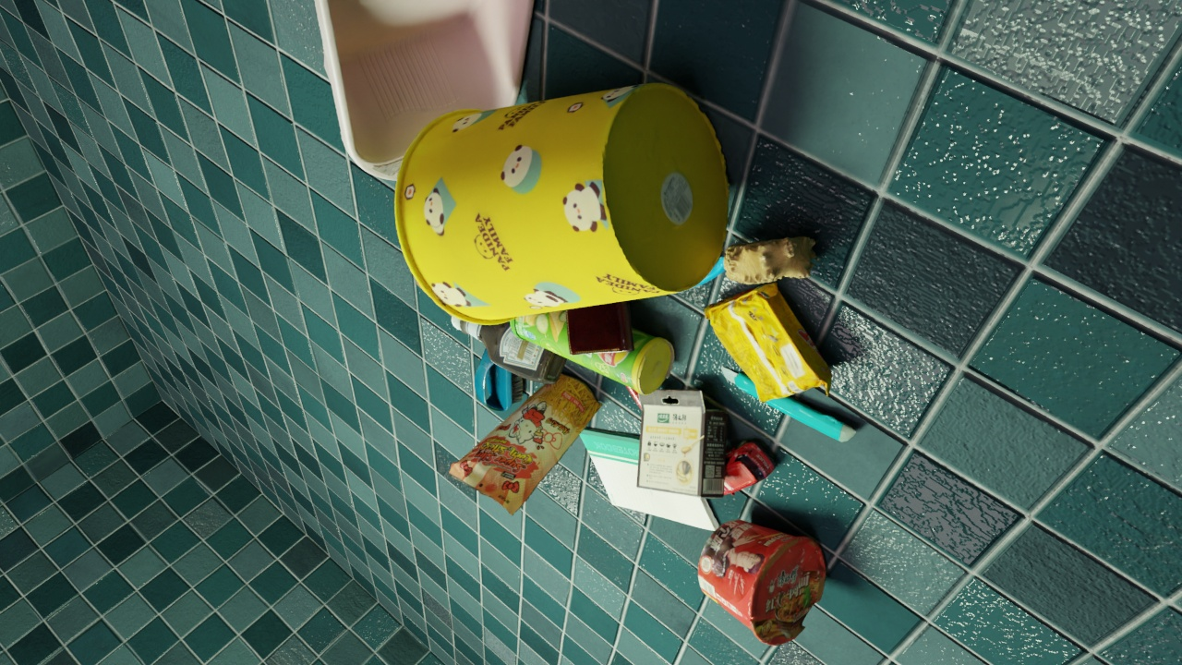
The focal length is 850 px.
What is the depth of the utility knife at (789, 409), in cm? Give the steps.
Opposite edges: (721, 370), (852, 438)
Physical size parallel to the image plane ≈ 16.1 cm
Size in the image = √((852 − 721)² + (438 − 370)²) = 148 px
Distance from the camera = focal length × physical size / size in the image = 850 × 16.1 / 148 = 92.5 cm
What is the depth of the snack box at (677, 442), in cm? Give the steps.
Opposite edges: (684, 390), (684, 494)
Physical size parallel to the image plane ≈ 12.9 cm
Size in the image = 494 − 390 = 104 px
Distance from the camera = focal length × physical size / size in the image = 850 × 12.9 / 104 = 105.4 cm
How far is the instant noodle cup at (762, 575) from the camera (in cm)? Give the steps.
Opposite edges: (697, 578), (826, 578)
Physical size parallel to the image plane ≈ 16.1 cm
Size in the image = 826 − 697 = 129 px
Distance from the camera = focal length × physical size / size in the image = 850 × 16.1 / 129 = 106.1 cm
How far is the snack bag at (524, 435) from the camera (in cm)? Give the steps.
Opposite edges: (478, 491), (586, 384)
Physical size parallel to the image plane ≈ 21.0 cm
Size in the image = √((586 − 478)² + (491 − 384)²) = 152 px
Distance from the camera = focal length × physical size / size in the image = 850 × 21.0 / 152 = 117.4 cm
